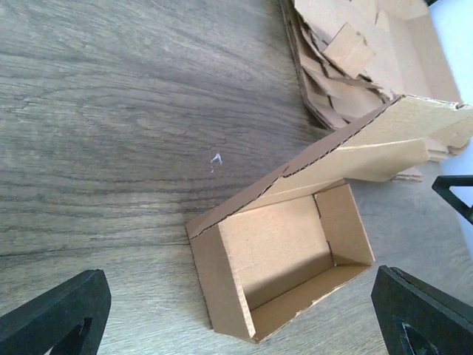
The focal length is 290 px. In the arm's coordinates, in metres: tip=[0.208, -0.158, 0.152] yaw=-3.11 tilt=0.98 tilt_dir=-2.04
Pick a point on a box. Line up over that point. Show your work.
Box: at (286, 242)
Going straight down, the gripper lands at: (123, 291)
Error right in the picture ~ 0.163 m
Error up in the picture ~ 0.050 m
Picture right, in the arm's axes = (cos(yaw), sin(yaw)) = (cos(-3.11), sin(-3.11)) = (-1.000, -0.032)
Picture up, in the arm's axes = (-sin(yaw), cos(yaw)) = (0.032, -1.000)
Move = error right * picture right + error up * picture up = 0.163 * (-1.000, -0.032) + 0.050 * (0.032, -1.000) = (-0.161, -0.055) m
New position = tip + move = (0.208, -0.158) + (-0.161, -0.055) = (0.047, -0.213) m
Length of the move = sqrt((-0.161)**2 + (-0.055)**2) = 0.170 m
Lined up to begin with (within 0.02 m)? 0.170 >= 0.02, so no
